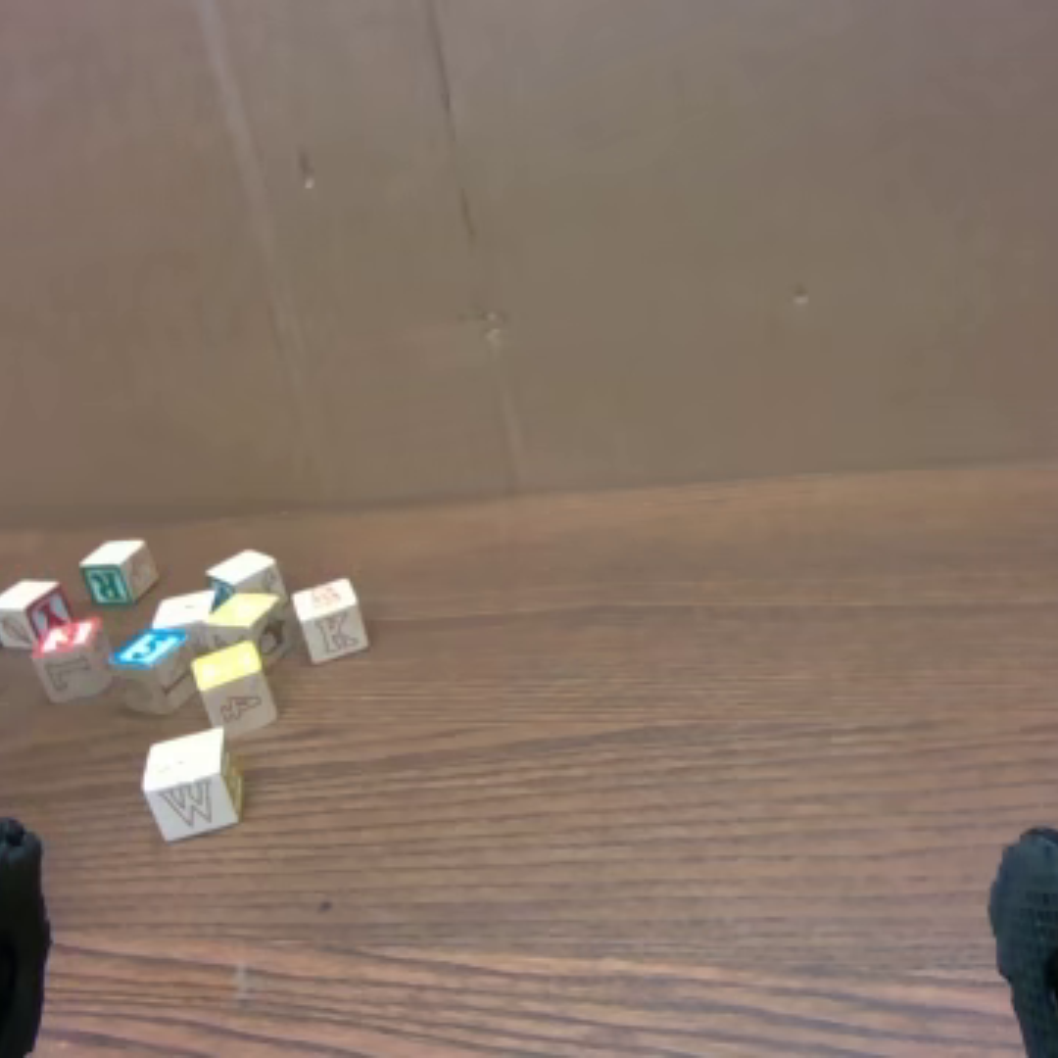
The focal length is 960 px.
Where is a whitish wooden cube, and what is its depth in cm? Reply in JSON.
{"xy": [192, 780], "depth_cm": 37.9}
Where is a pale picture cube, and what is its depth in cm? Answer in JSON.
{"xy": [121, 568], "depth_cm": 58.6}
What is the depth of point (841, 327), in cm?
57.3
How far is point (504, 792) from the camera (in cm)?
38.6
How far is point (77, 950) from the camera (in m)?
0.34
